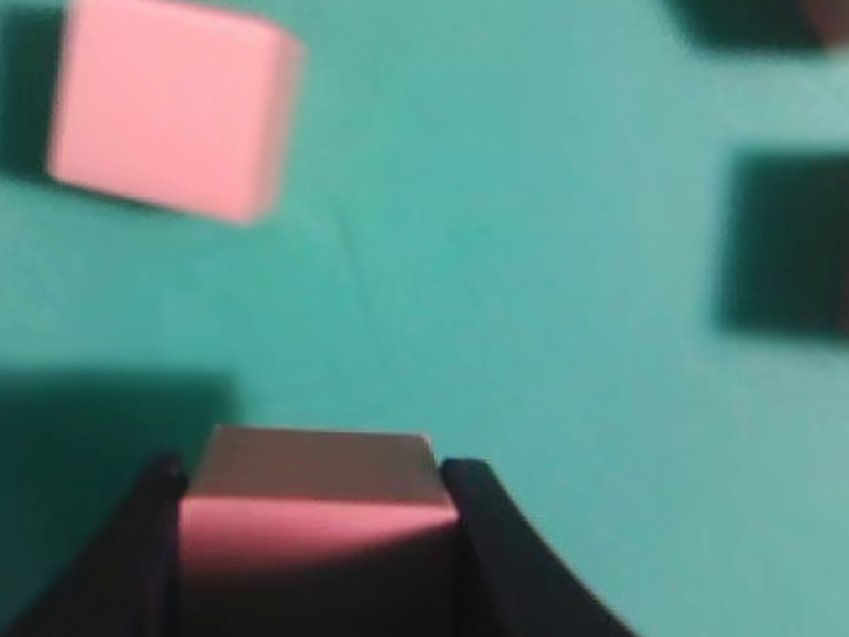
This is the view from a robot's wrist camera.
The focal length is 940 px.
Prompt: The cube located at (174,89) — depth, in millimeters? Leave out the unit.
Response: 141

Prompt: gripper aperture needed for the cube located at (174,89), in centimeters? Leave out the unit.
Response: 3.7

